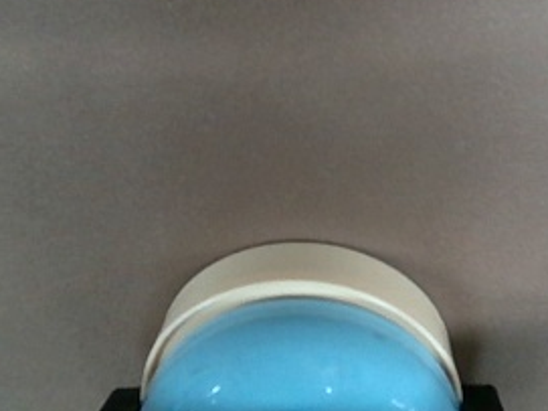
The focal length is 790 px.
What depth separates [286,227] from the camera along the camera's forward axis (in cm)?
14.6

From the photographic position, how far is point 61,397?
0.167 m

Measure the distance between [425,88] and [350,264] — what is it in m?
0.035

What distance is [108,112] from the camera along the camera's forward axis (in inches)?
5.53

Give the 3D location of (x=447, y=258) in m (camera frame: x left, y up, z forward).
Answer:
(-0.033, -0.010, 0.145)

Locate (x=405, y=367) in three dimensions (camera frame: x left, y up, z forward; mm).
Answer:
(-22, -26, 130)

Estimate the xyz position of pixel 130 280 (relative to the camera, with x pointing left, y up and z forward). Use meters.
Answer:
(0.027, -0.014, 0.154)

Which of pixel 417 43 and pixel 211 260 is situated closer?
pixel 417 43

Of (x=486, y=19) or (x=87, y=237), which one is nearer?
(x=486, y=19)

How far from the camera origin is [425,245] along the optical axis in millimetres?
144

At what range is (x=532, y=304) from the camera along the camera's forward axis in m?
0.147

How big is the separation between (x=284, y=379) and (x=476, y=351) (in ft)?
0.150

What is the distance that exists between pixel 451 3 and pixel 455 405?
0.228 ft

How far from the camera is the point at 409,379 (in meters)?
0.129

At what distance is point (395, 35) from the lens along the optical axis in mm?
129

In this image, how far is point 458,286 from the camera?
0.147 metres

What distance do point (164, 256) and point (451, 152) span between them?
0.057m

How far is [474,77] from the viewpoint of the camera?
0.130 metres
